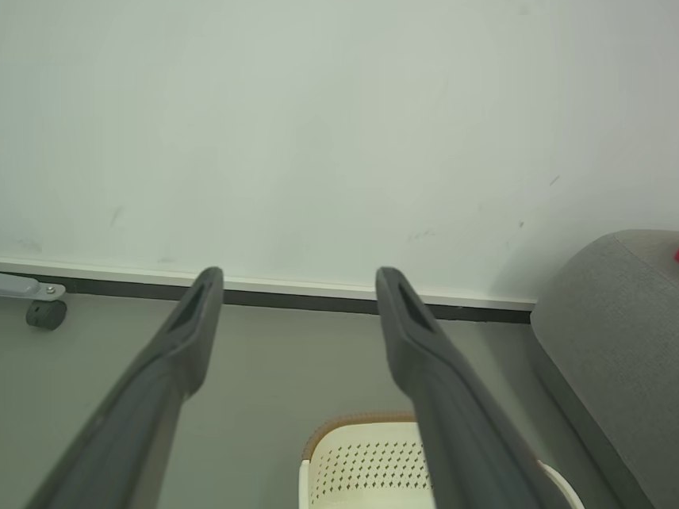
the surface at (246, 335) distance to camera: 713 mm
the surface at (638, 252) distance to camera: 605 mm
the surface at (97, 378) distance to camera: 566 mm
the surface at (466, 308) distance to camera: 864 mm
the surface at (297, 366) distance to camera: 682 mm
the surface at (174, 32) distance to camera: 513 mm
